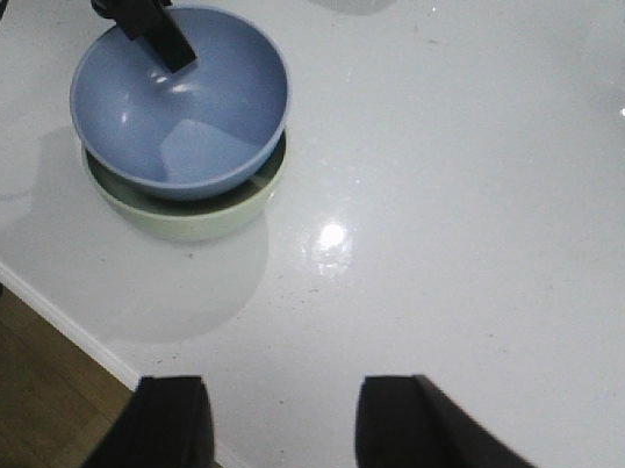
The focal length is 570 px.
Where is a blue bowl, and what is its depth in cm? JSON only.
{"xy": [187, 134], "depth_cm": 41.7}
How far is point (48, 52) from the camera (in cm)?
49.0
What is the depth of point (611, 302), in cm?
40.2
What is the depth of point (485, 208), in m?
0.43
